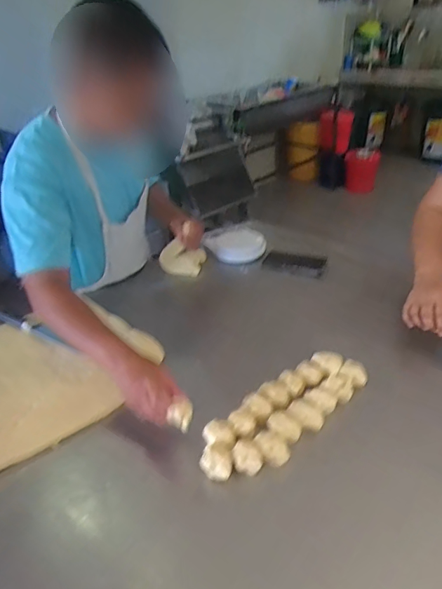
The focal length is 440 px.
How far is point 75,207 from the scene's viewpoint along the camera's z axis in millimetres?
913

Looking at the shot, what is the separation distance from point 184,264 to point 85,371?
17.88 inches

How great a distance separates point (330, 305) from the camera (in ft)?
3.41

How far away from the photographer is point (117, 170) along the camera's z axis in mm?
997

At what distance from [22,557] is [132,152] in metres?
0.81

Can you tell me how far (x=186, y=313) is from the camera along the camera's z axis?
123.2 centimetres

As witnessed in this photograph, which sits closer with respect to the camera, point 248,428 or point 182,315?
point 248,428

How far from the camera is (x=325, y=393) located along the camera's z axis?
0.77 m

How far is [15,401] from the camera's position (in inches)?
30.28

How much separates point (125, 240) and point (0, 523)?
668 mm

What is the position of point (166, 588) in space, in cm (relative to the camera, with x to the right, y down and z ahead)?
(-6.7, 36.5, 54.8)

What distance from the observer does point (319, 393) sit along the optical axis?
77.4 cm

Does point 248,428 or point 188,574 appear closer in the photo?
point 188,574

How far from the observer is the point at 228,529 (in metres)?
0.61

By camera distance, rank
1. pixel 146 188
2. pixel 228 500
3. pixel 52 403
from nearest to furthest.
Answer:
1. pixel 228 500
2. pixel 52 403
3. pixel 146 188

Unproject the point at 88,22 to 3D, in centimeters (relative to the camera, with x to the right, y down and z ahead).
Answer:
(-23.6, -48.5, 79.0)

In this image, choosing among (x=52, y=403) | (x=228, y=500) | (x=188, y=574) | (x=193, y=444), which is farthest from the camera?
(x=52, y=403)

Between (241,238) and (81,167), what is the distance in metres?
0.52

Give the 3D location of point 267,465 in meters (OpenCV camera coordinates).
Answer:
(0.072, 0.265, 0.686)

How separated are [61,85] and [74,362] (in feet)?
1.68

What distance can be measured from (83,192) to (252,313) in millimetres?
437

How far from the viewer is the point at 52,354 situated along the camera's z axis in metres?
0.90

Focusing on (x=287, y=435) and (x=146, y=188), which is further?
(x=146, y=188)
